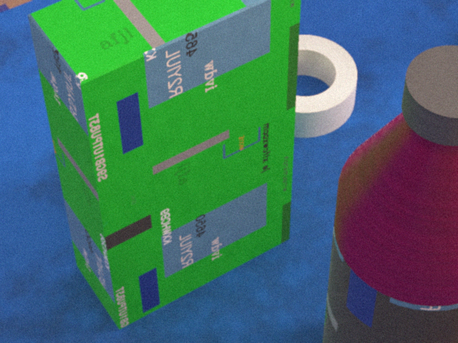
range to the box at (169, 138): 461 mm
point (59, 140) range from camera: 477 mm
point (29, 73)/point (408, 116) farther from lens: point (29, 73)
